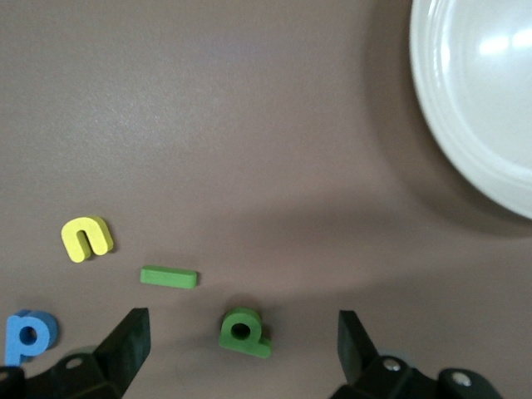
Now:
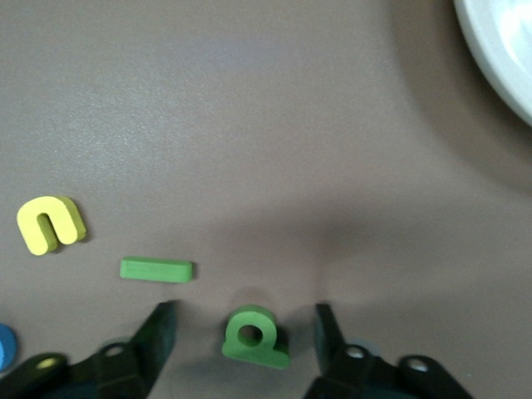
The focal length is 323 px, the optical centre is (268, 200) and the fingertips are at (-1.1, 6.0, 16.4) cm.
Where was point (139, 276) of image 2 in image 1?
[155, 282]
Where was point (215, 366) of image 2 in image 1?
[213, 355]
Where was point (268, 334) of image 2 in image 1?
[255, 330]
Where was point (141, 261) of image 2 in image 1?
[157, 270]
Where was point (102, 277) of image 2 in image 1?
[126, 280]
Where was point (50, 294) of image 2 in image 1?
[85, 292]
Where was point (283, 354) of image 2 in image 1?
[266, 346]
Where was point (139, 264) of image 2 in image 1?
[155, 273]
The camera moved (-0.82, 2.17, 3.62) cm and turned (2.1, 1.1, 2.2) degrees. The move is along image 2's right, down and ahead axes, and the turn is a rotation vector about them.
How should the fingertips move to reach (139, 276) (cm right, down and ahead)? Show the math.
In image 1: (155, 282)
Lens distortion: small
Corrected for the turn = (155, 282) rotated by (-2.1, -1.1, -2.2) degrees = (150, 300)
Disparity in y = 300 - 276 = 24 px
Pixels from centre = 300 - 200 = 100 px
Depth = (focal length * move down - pixels from centre * move ahead) / disparity = (323 * 2.17 - 100 * 3.62) / 24 = (700.91 - 362) / 24 = 338.91 / 24 = 14.1 cm
Right of the camera = (x - centre x) * depth / focal length = (139 - 268) * 14.1 / 323 = -5.6 cm
Down from the camera = (y - centre y) * depth / focal length = (276 - 200) * 14.1 / 323 = 3.3 cm
Offset = (right, down, depth) - fingertips = (-5.6, 3.3, 14.1) - (-1.1, 6.0, 16.4) = (-4.5, -2.7, -2.3) cm
Would closing now pinch that exact spot? no
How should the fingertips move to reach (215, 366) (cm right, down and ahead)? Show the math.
In image 1: (213, 355)
Lens distortion: small
Corrected for the turn = (213, 355) rotated by (-2.1, -1.1, -2.2) degrees = (212, 373)
Disparity in y = 373 - 366 = 7 px, too small to triangulate
Depth ≈ 15.7 cm
Right of the camera = (x - centre x) * depth / focal length = (215 - 268) * 15.7 / 323 = -2.6 cm
Down from the camera = (y - centre y) * depth / focal length = (366 - 200) * 15.7 / 323 = 8.1 cm
Offset = (right, down, depth) - fingertips = (-2.6, 8.1, 15.7) - (-1.1, 6.0, 16.4) = (-1.5, 2.1, -0.7) cm
Would closing now pinch that exact spot? no
